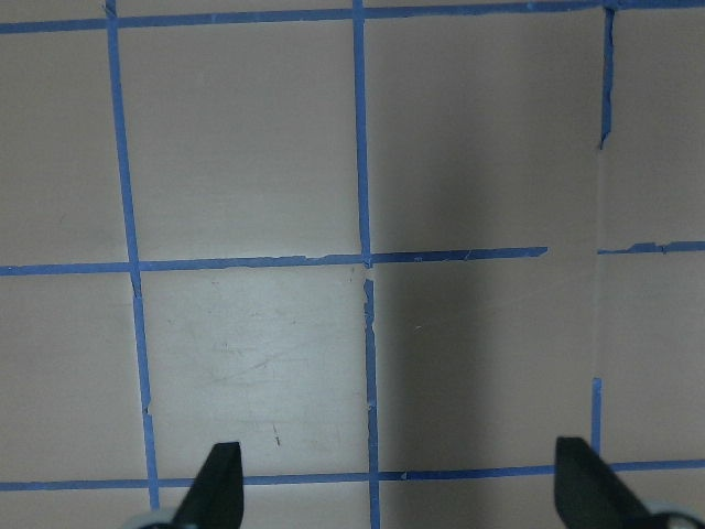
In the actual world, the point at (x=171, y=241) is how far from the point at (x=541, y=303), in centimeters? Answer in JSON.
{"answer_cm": 38.7}

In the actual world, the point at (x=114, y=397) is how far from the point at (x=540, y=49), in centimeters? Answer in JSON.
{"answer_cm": 56.3}

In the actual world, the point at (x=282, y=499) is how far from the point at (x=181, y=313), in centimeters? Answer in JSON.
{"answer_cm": 23.2}

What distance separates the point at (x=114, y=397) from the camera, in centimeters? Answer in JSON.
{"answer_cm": 54.4}

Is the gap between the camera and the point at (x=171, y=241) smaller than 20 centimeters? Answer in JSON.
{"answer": false}

